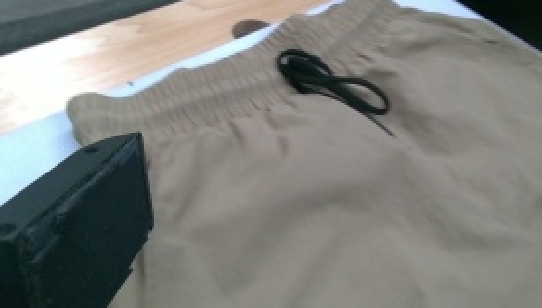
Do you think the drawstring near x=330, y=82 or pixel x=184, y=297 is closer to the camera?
Pixel x=184, y=297

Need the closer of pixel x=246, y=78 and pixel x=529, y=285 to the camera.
Pixel x=529, y=285

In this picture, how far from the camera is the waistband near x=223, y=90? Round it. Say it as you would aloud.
Thirty-four centimetres

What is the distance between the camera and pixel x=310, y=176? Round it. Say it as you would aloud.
Thirty centimetres

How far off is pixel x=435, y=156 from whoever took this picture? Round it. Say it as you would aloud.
Thirty-three centimetres

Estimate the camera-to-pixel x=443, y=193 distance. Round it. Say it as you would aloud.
Thirty-one centimetres

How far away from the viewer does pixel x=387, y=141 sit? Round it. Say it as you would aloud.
Thirty-three centimetres

